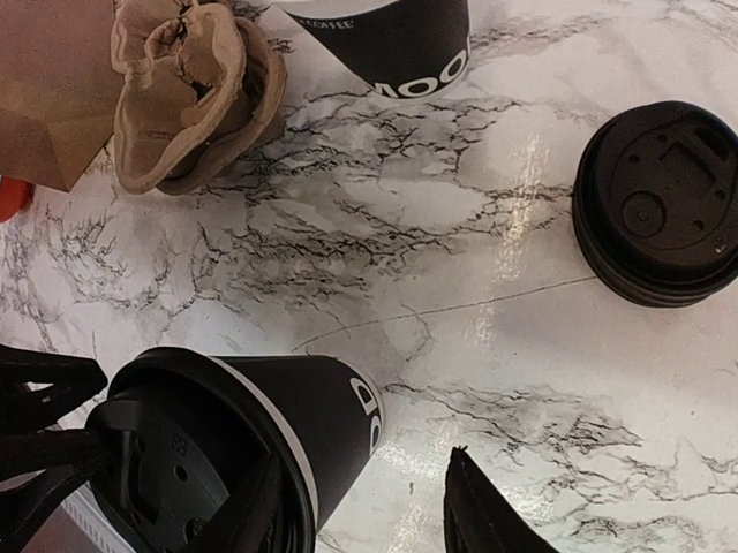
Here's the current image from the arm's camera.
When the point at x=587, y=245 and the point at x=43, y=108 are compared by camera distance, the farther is the point at x=43, y=108.
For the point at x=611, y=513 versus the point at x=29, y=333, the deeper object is the point at x=29, y=333.
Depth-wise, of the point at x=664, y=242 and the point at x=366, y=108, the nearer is the point at x=664, y=242.
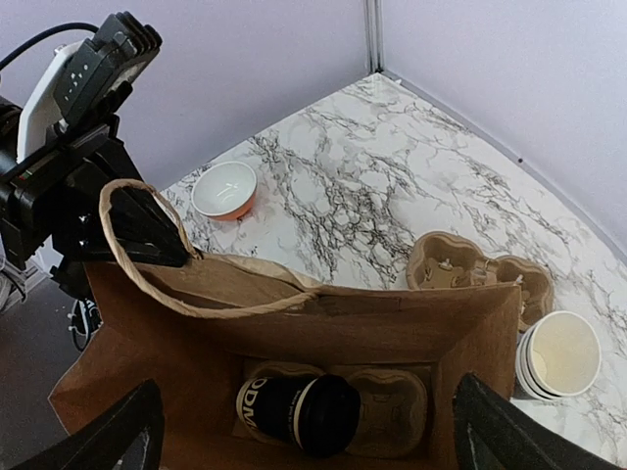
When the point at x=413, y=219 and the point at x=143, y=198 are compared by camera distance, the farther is the point at x=413, y=219.
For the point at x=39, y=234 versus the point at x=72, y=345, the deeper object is the point at x=72, y=345.
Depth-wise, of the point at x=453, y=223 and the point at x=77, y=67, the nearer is the point at x=77, y=67.
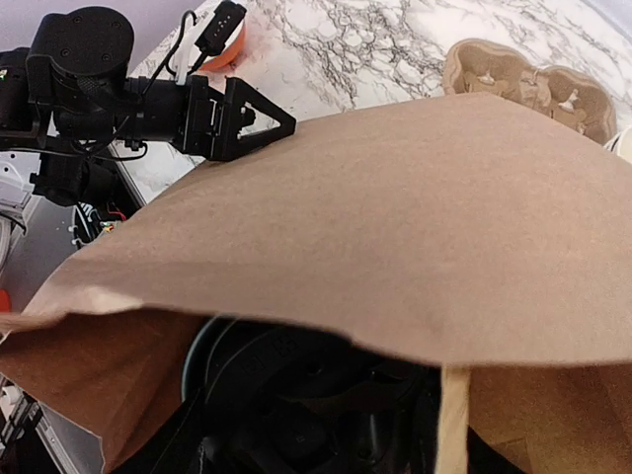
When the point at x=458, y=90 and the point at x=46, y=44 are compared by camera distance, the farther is the point at x=458, y=90.
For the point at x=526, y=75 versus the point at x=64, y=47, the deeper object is the point at x=526, y=75.
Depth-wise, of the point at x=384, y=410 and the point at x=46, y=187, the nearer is the point at x=384, y=410.
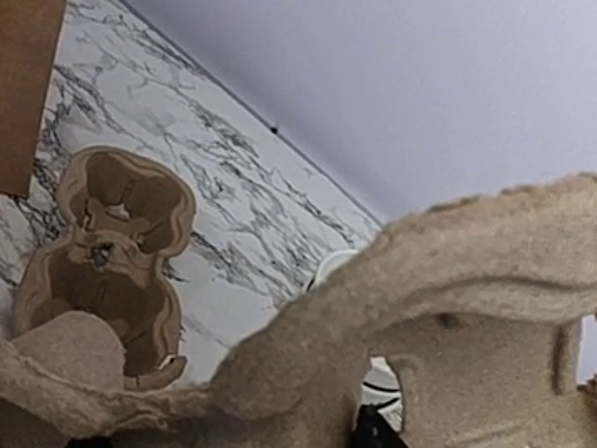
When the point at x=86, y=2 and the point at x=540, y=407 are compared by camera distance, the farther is the point at x=86, y=2.
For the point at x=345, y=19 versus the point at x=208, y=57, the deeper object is the point at x=208, y=57.
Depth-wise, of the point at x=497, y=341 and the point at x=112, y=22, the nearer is the point at x=497, y=341.
